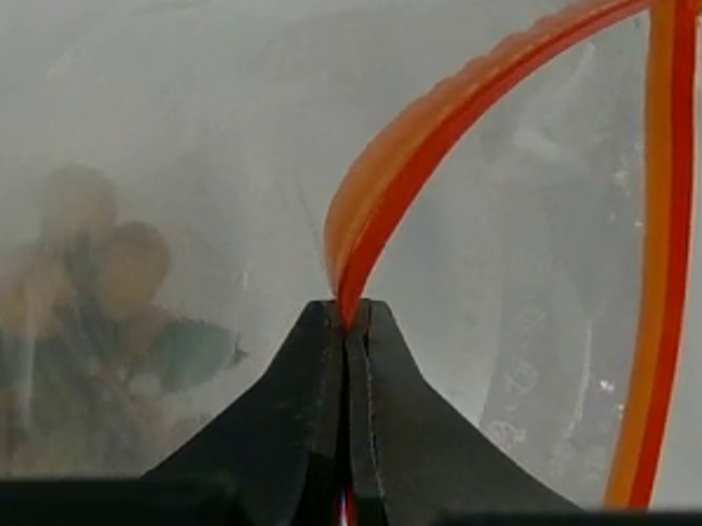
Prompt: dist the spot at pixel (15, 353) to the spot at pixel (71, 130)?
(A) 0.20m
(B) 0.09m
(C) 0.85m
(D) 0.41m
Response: (B)

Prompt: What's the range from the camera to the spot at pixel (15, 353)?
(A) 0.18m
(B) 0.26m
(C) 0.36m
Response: (C)

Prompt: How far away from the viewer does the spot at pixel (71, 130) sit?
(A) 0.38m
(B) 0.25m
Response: (A)

